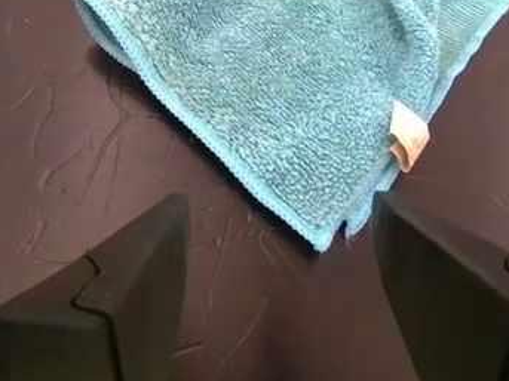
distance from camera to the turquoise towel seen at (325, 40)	0.21m
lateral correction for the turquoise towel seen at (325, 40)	right
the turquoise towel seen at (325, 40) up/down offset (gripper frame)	up by 0.02m
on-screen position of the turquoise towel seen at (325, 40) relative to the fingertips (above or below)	above
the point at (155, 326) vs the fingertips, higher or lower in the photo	lower
